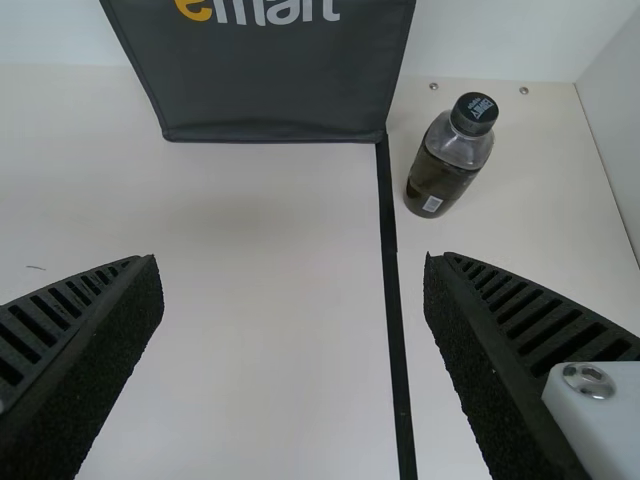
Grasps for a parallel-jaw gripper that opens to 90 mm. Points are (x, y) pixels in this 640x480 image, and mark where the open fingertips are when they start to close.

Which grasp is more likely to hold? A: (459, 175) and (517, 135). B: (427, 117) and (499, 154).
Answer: B

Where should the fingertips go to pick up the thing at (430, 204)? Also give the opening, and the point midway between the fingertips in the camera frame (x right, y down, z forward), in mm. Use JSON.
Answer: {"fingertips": [[424, 113], [505, 154]], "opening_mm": 87, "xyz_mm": [139, -103, 381]}

